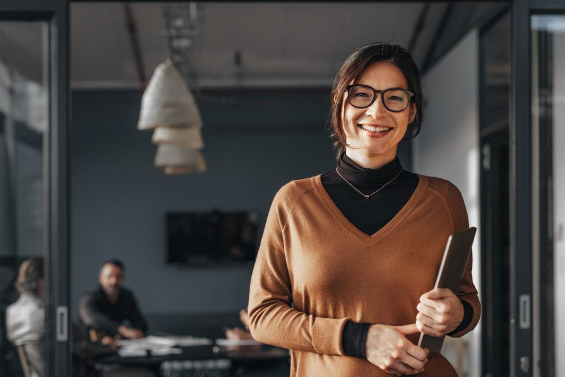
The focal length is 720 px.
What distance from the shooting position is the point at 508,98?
6005 mm

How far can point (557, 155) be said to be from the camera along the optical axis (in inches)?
108

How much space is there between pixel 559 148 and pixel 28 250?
2005mm

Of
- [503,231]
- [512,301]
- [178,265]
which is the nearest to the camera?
[512,301]

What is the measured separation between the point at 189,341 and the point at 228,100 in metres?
4.45

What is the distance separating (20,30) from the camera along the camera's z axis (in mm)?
2559

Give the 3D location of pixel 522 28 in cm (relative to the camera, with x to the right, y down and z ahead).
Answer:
(85, -56, 252)

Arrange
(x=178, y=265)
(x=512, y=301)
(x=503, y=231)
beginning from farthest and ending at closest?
(x=178, y=265) → (x=503, y=231) → (x=512, y=301)

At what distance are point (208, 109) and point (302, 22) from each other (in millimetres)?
1826

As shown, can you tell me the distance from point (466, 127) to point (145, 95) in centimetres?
383

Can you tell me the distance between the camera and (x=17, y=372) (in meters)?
2.53

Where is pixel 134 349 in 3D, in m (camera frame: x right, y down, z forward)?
(-0.96, 1.04, 4.64)

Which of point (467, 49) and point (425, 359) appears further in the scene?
point (467, 49)

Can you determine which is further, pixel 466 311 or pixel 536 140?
pixel 536 140

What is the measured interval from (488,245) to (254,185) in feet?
10.9

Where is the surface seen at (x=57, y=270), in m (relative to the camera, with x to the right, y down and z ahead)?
(-0.77, 0.28, 2.47)

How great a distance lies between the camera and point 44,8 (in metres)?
2.49

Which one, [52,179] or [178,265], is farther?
[178,265]

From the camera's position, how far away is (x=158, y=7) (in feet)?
24.3

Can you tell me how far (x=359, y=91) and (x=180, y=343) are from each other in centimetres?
364

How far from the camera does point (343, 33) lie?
784cm

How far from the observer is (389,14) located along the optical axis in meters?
7.55

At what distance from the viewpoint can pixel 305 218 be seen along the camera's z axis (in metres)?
1.58
